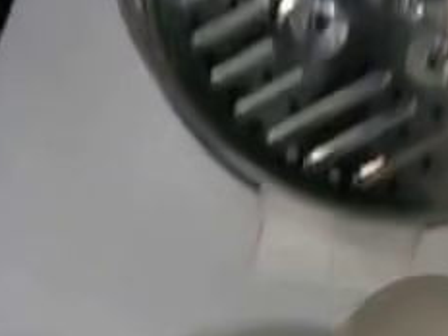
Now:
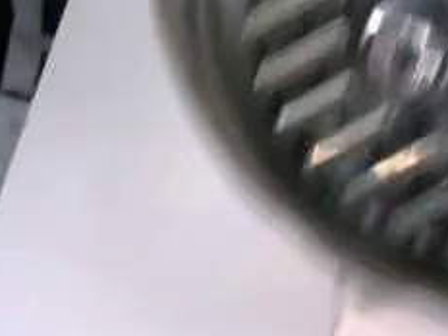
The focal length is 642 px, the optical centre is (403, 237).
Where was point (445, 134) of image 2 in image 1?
[352, 86]
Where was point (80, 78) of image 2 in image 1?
[32, 52]
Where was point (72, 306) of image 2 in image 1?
[29, 256]
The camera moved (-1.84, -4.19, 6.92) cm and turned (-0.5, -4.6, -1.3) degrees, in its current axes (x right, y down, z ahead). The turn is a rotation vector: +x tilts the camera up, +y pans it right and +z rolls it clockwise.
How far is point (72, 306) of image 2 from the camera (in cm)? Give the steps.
Same point in image 1: (29, 256)
Lens distortion: small
With the camera's turn undone = (29, 256) rotated by (0.5, 4.6, 1.3) degrees = (95, 242)
Parallax in y = 242 − 306 = -64 px
Pixels from centre = 242 − 237 = 5 px
Depth = (focal length × move down − pixels from centre × move ahead) ÷ parallax = (642 × (-4.19) − 5 × 6.92) ÷ (-64) = (-2689.98 − 34.6) ÷ (-64) = -2724.58 ÷ (-64) = 42.6 cm
